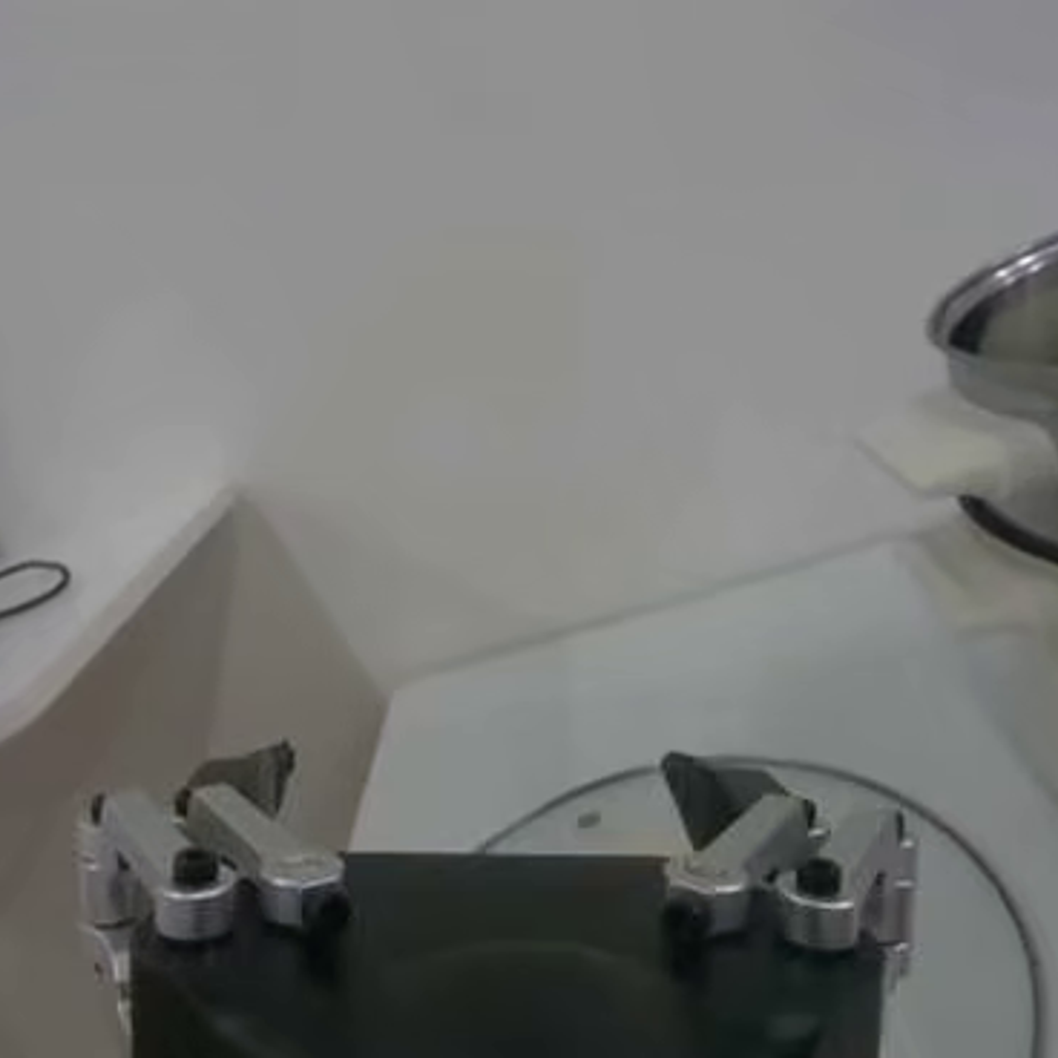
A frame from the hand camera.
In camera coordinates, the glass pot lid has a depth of 359 millimetres.
